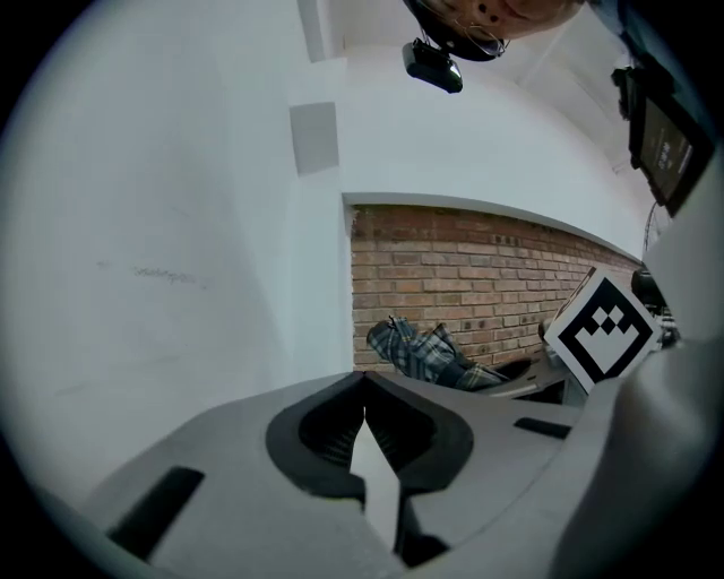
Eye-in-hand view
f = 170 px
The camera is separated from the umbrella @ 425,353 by 17.5 centimetres.
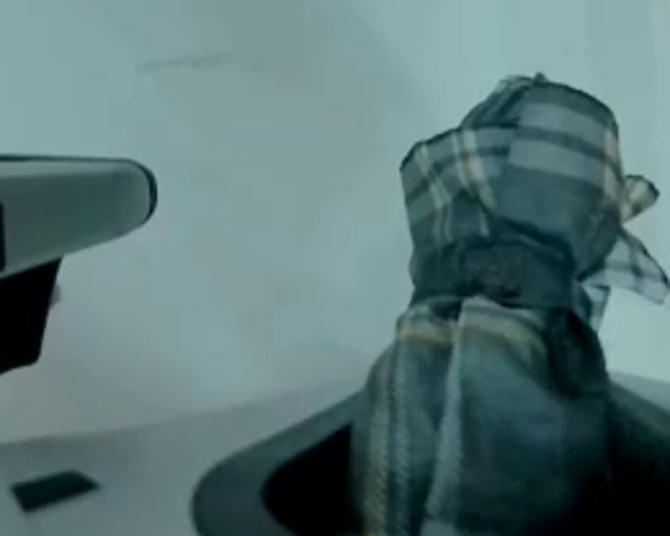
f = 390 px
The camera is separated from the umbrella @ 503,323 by 8.0 centimetres.
